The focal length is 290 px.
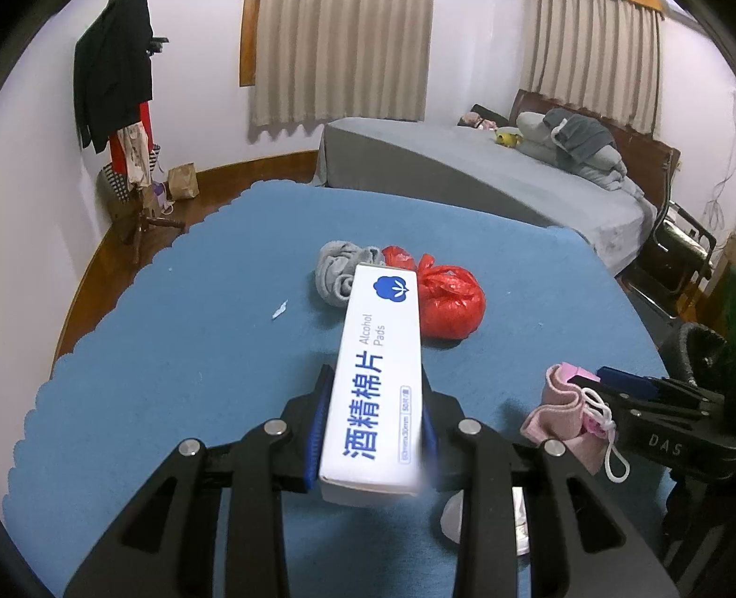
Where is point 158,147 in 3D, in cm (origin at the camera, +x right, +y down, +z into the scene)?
(-126.4, -91.5, 121.2)

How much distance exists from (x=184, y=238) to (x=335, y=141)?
159.2 cm

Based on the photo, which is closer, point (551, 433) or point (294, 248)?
point (551, 433)

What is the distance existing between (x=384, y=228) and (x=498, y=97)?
10.897 ft

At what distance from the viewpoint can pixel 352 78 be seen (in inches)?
73.34

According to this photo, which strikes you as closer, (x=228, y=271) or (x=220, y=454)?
(x=220, y=454)

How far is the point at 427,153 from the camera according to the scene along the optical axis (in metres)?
1.03

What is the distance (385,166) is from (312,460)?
136.5 centimetres

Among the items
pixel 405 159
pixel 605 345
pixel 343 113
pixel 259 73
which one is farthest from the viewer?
pixel 343 113

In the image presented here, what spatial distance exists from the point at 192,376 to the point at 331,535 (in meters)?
0.14

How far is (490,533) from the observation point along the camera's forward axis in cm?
3.9

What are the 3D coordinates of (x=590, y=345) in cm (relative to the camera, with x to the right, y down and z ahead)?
(20.3, 4.2, 20.5)

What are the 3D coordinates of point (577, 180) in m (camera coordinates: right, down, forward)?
(1.102, -0.632, 1.132)

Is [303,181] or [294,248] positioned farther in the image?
[303,181]

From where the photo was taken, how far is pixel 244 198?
41.4 centimetres

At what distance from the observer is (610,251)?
79.6 centimetres

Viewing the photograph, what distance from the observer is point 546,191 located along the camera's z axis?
0.74m

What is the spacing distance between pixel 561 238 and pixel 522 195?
0.44 m

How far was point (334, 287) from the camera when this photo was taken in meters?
0.20

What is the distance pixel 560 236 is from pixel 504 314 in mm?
274

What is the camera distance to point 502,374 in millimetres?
184

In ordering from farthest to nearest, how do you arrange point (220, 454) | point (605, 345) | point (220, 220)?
point (220, 220)
point (605, 345)
point (220, 454)

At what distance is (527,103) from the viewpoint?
211.6 centimetres
